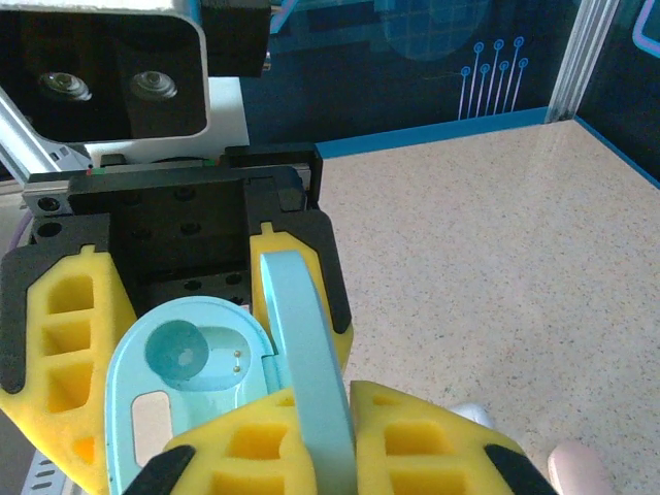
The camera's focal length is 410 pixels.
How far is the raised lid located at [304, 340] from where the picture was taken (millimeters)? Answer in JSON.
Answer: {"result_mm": 71}
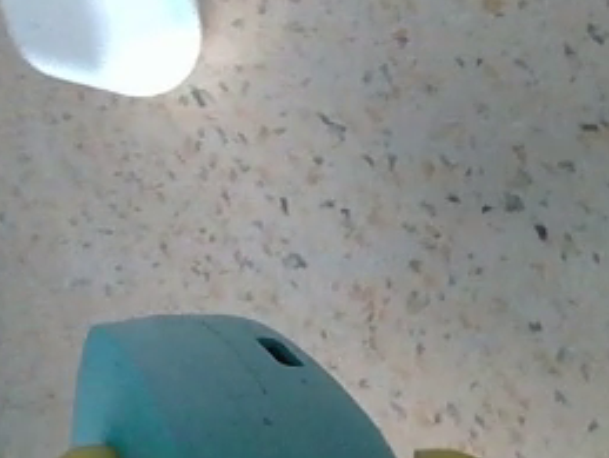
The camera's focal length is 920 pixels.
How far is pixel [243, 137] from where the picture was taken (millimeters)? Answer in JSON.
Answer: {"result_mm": 178}
